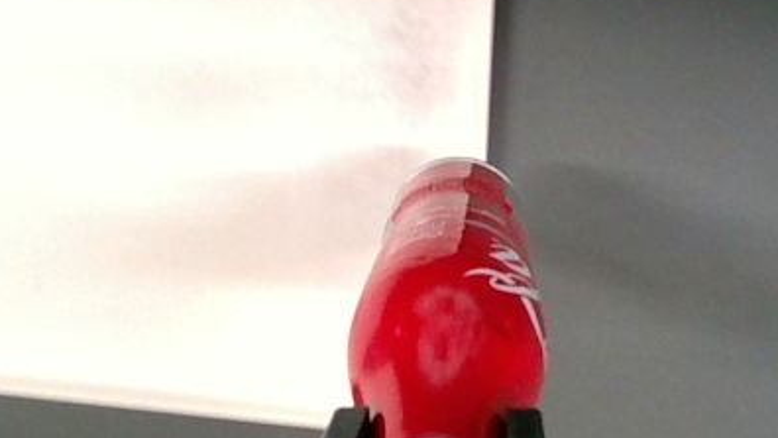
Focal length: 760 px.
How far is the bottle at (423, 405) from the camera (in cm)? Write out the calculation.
True size ≈ 3.8 cm
Endpoints: (356, 405), (535, 405)
Size in pixels = 535 - 356 = 179 px
Depth = focal length * true size / size in pixels = 760 * 3.8 / 179 = 16.1 cm
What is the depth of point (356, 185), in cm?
37.1
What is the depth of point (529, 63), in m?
0.349
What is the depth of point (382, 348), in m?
0.164
